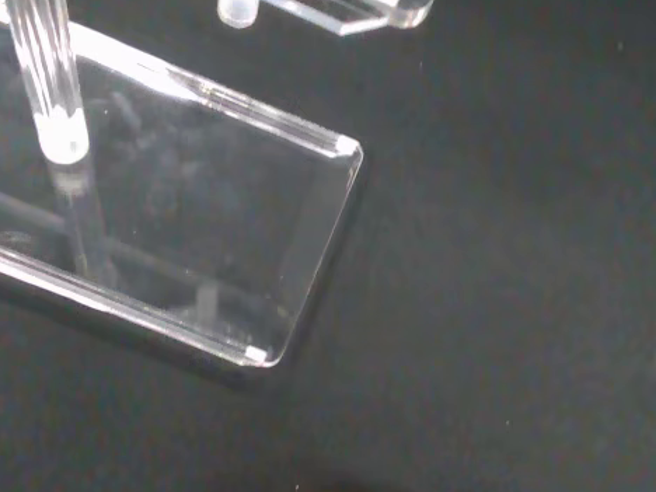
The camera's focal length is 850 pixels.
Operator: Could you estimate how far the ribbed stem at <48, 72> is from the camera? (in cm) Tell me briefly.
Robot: 26.2 cm from the camera.
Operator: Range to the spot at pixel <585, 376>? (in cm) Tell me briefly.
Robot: The camera is 31.2 cm from the spot at pixel <585, 376>.
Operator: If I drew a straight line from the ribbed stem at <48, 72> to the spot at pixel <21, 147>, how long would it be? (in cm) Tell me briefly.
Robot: Estimated: 5.6 cm.
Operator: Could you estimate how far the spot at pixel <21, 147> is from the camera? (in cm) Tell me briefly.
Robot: The spot at pixel <21, 147> sits about 30.9 cm away.
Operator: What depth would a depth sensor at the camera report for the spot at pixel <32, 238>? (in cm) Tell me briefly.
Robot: The depth is 29.7 cm.
